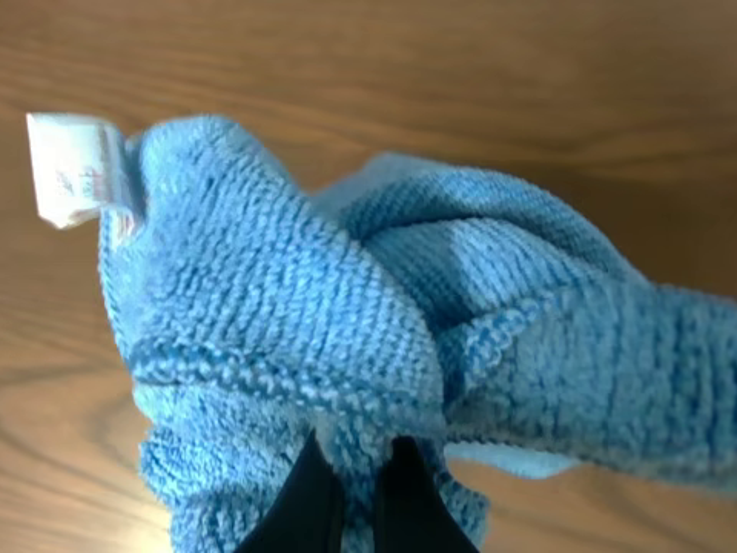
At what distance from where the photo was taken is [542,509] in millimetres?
299

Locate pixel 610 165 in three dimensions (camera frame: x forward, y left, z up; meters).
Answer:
(0.341, -0.164, 0.076)

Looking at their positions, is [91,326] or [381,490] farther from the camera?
[91,326]

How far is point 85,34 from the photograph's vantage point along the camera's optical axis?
1.341ft

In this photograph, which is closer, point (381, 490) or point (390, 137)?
point (381, 490)

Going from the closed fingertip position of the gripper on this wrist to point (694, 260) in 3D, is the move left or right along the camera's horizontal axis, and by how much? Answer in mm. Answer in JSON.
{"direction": "right", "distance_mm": 211}

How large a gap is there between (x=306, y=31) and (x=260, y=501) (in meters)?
0.377

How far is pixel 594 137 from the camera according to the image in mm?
346

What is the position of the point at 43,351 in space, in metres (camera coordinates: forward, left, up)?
(0.351, 0.234, -0.054)

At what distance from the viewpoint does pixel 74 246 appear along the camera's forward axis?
36.7cm

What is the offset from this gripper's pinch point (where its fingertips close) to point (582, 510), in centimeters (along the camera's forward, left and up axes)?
(20.2, -12.9, -10.4)

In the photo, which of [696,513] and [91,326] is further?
[91,326]

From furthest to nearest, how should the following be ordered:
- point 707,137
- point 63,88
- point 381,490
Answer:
point 63,88 > point 707,137 > point 381,490

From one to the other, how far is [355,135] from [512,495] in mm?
261

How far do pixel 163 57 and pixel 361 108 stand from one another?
171mm

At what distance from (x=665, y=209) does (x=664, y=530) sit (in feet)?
0.647

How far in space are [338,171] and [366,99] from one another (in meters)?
0.061

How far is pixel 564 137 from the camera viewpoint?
348 millimetres

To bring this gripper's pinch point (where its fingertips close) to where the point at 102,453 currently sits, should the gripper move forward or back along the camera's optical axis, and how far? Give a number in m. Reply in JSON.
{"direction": "forward", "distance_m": 0.236}

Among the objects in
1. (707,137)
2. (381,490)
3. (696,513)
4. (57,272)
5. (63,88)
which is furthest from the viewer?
(63,88)

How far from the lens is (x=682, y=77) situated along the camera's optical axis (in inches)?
13.76

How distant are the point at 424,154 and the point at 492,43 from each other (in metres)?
0.101

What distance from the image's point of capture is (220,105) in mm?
380

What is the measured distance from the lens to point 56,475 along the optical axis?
331 mm

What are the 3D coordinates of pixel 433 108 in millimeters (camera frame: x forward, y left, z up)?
(363, -47, 122)

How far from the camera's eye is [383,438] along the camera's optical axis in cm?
7.5

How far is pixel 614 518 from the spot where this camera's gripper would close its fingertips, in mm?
270
